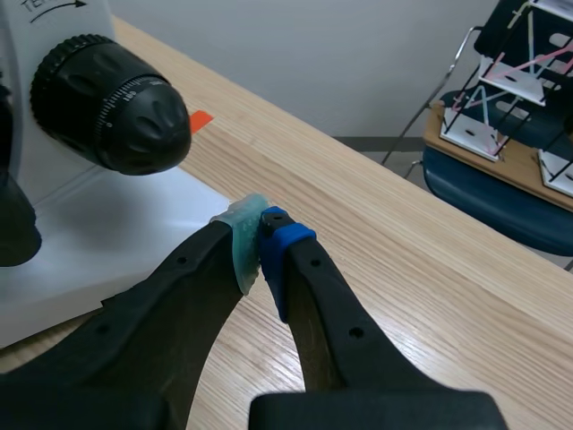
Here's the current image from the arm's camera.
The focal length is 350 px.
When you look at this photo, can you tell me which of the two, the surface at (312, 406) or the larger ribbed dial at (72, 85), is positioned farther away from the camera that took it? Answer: the larger ribbed dial at (72, 85)
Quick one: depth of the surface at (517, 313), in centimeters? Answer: It's roughly 29.6 cm from the lens.
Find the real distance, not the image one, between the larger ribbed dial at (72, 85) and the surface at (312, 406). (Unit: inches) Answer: It's about 6.3 in.
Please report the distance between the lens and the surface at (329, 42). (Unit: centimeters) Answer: Maybe 104.5 cm.
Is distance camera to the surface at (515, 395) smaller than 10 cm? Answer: No
